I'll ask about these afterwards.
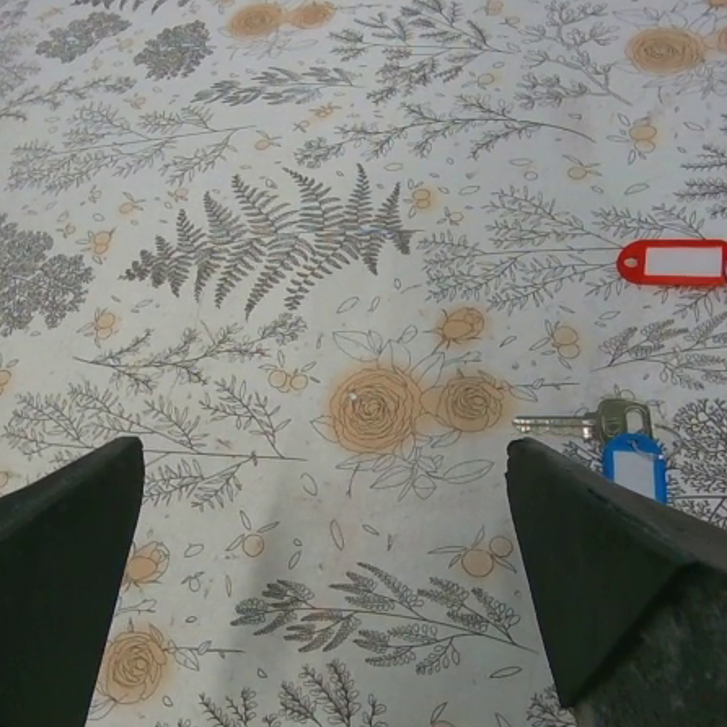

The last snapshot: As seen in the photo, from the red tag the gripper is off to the left.
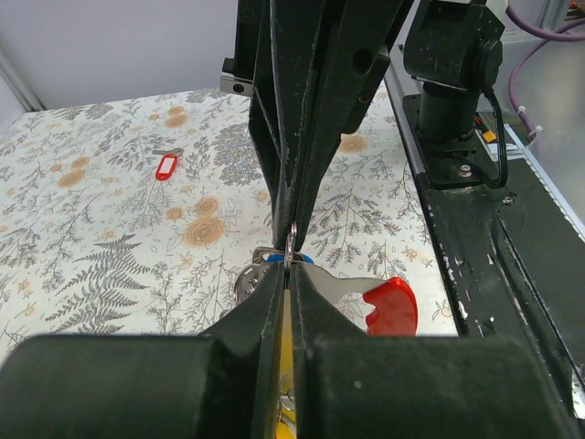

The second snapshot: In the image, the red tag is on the left.
